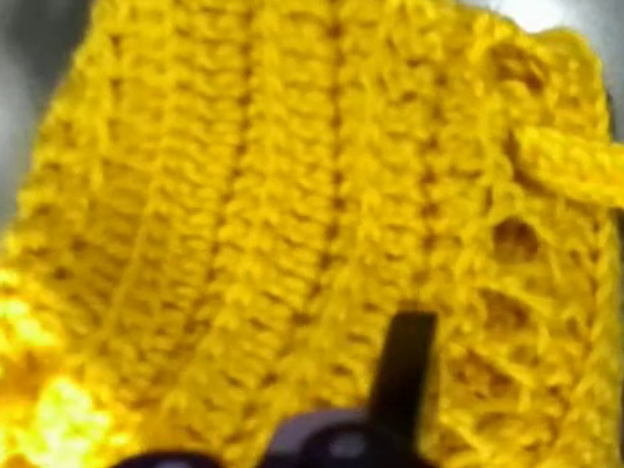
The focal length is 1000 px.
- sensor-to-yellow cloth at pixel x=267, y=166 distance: 8.4 inches
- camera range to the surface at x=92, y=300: 8.5 inches
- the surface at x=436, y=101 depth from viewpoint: 8.2 inches
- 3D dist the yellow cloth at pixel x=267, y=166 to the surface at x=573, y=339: 2.9 inches
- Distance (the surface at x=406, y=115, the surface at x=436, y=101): 0.3 inches
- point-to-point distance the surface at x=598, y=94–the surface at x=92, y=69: 4.3 inches
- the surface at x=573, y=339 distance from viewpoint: 7.8 inches
